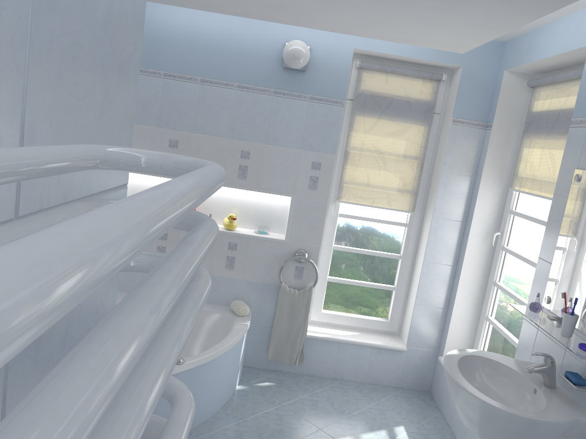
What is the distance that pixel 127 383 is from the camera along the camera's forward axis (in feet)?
0.68

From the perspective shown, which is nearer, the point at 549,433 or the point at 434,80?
the point at 549,433

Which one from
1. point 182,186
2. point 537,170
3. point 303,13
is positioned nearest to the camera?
point 182,186

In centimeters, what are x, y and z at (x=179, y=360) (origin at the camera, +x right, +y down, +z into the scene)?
(-62, 77, 276)

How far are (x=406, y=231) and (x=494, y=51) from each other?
4.61 feet

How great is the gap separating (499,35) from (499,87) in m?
0.99

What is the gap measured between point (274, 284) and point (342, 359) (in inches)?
30.8

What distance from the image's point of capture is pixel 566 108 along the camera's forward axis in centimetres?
290

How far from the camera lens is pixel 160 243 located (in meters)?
3.66

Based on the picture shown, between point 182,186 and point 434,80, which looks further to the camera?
point 434,80

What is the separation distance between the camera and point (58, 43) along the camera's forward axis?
371mm

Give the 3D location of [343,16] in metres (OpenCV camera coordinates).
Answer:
(0.26, -1.06, 2.64)

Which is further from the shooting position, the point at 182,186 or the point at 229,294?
the point at 229,294

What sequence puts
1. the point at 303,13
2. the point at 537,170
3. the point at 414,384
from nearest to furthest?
the point at 303,13
the point at 537,170
the point at 414,384

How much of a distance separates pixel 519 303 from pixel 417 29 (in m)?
1.77

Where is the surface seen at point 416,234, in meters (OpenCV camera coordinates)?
(0.94, 0.11, 3.87)

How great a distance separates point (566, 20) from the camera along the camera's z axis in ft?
8.87

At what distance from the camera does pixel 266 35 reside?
3438 millimetres

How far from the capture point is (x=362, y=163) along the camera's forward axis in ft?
12.3

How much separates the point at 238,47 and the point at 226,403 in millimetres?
2369

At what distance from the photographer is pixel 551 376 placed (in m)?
2.21

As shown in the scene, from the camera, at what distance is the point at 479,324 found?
144 inches

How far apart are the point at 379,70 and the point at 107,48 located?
3406 millimetres
